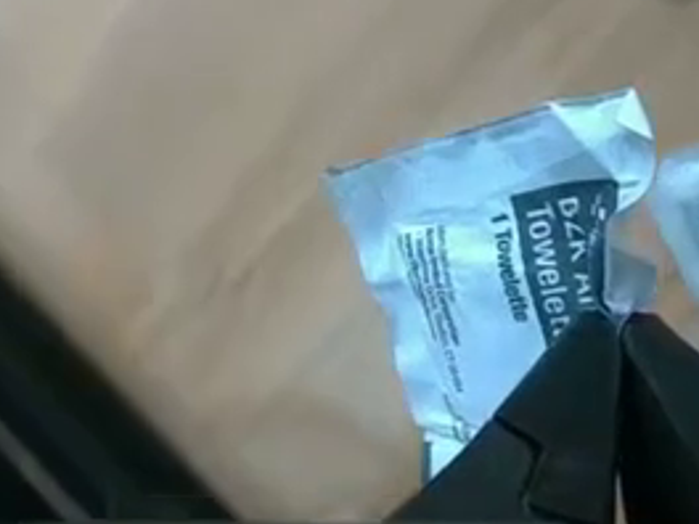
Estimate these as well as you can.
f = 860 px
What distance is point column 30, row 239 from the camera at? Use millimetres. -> 256 millimetres.
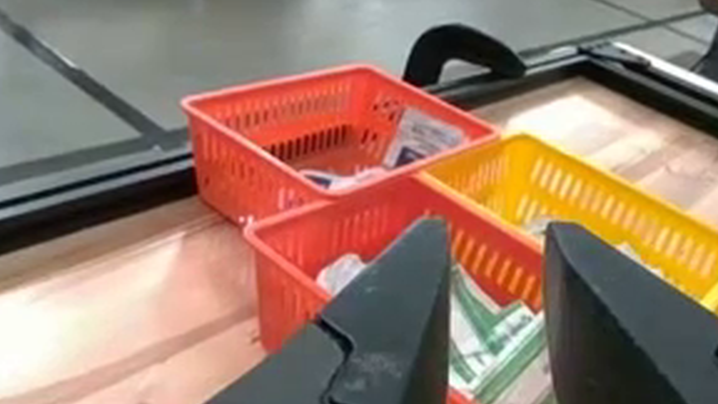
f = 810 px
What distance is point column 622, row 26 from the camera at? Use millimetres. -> 3257 millimetres.
